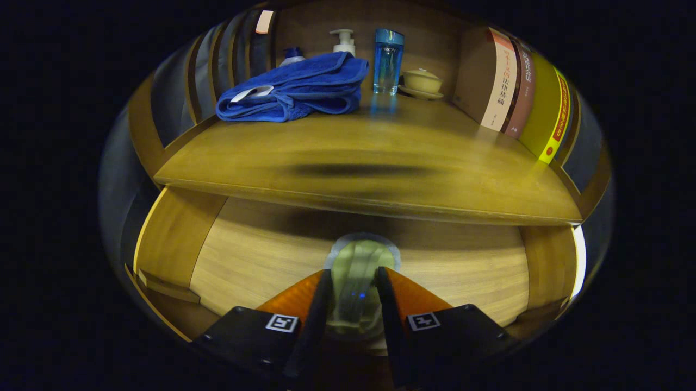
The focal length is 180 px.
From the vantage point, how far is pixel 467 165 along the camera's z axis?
0.117 meters

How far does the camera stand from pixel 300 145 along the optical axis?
4.96 inches

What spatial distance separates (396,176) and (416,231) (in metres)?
0.121

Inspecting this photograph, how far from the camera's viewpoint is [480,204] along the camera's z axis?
90 millimetres

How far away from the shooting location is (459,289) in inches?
5.96

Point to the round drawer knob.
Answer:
(361, 260)

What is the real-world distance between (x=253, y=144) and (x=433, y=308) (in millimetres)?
187

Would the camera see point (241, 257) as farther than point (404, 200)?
Yes

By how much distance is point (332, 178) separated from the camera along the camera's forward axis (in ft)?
0.334

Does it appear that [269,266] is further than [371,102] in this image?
No

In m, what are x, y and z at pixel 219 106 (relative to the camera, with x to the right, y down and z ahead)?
(-0.160, -0.133, 0.135)

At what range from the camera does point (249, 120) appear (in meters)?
0.163

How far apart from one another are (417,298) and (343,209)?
2.98 inches

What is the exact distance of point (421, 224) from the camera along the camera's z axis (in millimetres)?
204

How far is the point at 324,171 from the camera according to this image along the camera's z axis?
0.106m

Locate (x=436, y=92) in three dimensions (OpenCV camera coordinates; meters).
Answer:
(0.156, -0.236, 0.239)

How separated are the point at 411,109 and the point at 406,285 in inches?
9.68

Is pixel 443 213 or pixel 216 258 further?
pixel 216 258
